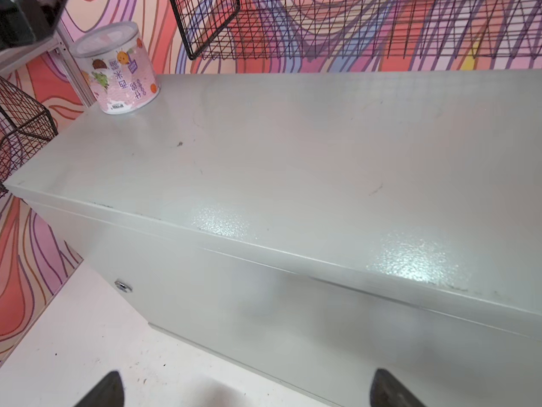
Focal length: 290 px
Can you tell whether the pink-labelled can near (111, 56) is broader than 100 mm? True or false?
False

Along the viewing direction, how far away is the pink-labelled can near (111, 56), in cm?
28.9 cm

